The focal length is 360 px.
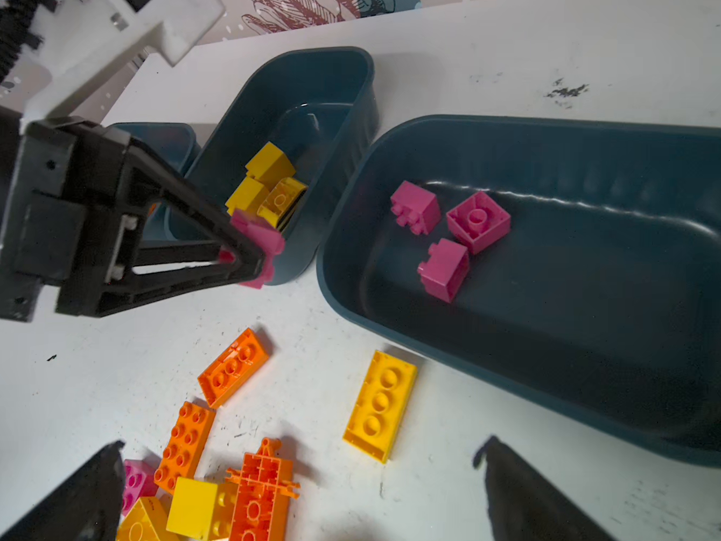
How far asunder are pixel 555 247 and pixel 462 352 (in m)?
0.097

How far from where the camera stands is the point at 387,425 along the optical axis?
0.259 metres

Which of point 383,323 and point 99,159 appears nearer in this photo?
point 99,159

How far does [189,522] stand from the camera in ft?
0.812

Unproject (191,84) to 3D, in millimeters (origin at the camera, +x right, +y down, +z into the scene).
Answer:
(-293, -303, 580)

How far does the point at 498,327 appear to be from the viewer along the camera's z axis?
272 millimetres

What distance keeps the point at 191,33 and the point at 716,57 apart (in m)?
0.383

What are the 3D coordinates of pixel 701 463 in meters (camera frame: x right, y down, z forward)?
(0.132, 0.071, 0.169)

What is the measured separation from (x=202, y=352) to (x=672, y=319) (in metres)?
0.352

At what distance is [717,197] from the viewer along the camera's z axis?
24.2 centimetres

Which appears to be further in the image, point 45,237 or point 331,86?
point 331,86

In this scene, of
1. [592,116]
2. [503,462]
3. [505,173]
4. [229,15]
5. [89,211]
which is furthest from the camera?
[229,15]

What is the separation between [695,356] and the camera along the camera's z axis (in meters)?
0.236

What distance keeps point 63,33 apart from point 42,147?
4.9cm

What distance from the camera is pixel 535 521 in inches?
3.21

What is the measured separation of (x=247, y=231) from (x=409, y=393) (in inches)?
6.19

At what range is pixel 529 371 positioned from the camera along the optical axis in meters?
0.255

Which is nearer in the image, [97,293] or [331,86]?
[97,293]

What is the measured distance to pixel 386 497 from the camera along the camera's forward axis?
0.822 feet

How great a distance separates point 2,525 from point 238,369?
30.0 cm

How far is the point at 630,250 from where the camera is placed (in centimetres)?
26.8

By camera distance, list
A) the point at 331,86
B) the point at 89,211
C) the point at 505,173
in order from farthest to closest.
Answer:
the point at 331,86 > the point at 505,173 > the point at 89,211

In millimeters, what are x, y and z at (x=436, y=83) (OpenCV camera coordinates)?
(77, -186, 394)
